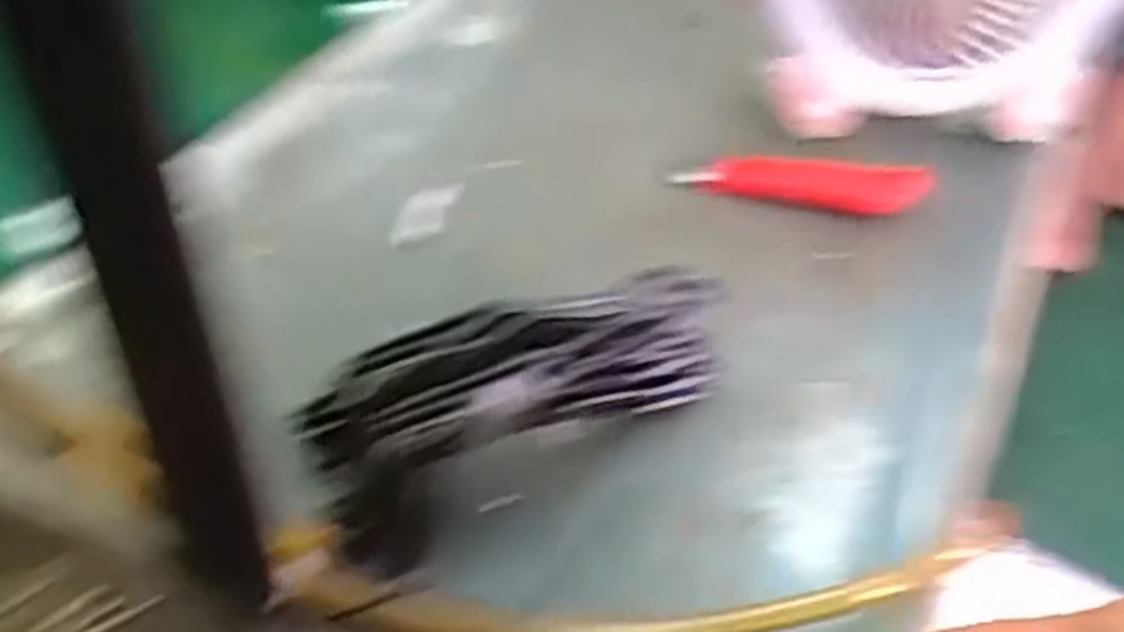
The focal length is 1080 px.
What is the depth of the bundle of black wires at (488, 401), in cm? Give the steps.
Edge pixels: (328, 512), (717, 282)
Real span parallel to the image plane ≈ 22.3 cm
Span in pixels = sqrt((717 - 328)^2 + (512 - 282)^2) = 452 px
Distance = focal length * real span / span in pixels = 1080 * 22.3 / 452 = 53.3 cm
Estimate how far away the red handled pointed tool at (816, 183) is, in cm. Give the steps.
Edge pixels: (672, 174), (930, 193)
Real span parallel to the image plane ≈ 16.4 cm
Span in pixels = sqrt((930 - 672)^2 + (193 - 174)^2) = 259 px
Distance = focal length * real span / span in pixels = 1080 * 16.4 / 259 = 68.4 cm
